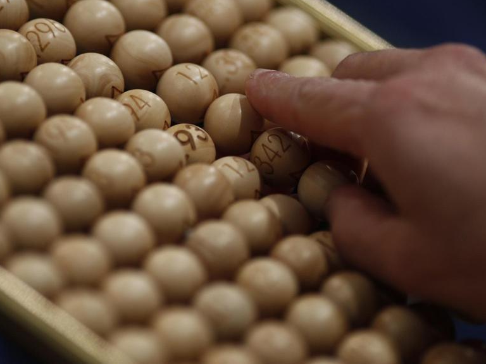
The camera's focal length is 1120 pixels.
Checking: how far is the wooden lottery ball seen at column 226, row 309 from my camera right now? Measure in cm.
35.3
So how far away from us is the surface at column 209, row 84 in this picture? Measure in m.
0.433
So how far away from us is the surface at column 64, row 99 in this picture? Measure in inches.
15.3
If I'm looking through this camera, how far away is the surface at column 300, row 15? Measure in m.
0.482
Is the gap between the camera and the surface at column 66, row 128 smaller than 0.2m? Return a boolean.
False
